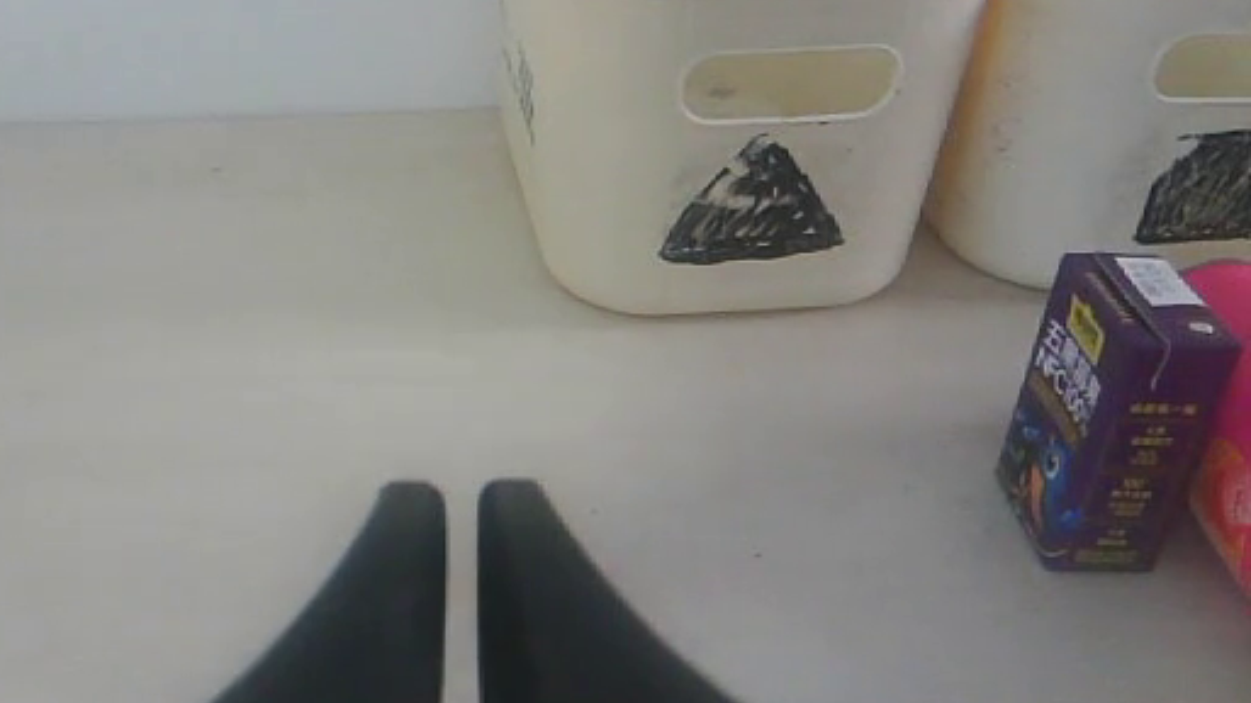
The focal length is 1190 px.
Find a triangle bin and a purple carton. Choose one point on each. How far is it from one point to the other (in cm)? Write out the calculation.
Triangle bin: pixel (738, 76), depth ~ 49.6 cm
Purple carton: pixel (1113, 407), depth ~ 33.6 cm
Difference in the image plane ~ 13.8 cm
Depth difference = 49.6 - 33.6 = 16.0 cm
Distance = sqrt(difference in the image plane**2 + depth difference**2) = sqrt(13.8**2 + 16.0**2) = 21.1 cm
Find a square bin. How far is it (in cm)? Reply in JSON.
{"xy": [1084, 76], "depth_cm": 45.7}
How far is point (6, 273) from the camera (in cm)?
54.2
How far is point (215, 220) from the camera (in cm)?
58.3
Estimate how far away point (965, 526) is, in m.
0.40
